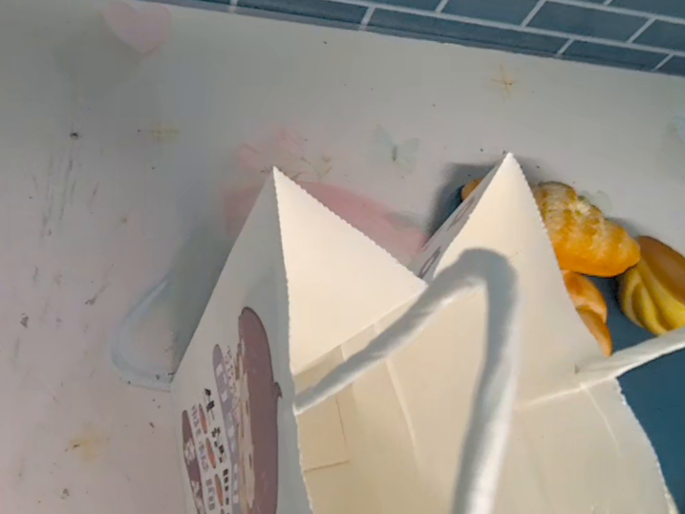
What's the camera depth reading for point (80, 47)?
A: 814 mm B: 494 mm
B: 494 mm
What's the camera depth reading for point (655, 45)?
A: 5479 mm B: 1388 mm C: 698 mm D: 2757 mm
C: 698 mm
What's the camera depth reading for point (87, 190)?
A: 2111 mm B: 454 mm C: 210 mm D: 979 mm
B: 454 mm
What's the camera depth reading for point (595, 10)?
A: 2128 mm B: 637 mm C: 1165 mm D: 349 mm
B: 637 mm
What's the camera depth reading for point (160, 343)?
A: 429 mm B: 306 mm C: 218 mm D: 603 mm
A: 429 mm
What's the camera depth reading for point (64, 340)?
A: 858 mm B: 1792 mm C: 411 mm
C: 411 mm
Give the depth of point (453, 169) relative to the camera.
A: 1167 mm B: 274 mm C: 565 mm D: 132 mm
C: 565 mm
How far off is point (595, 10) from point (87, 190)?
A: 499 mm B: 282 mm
A: 499 mm
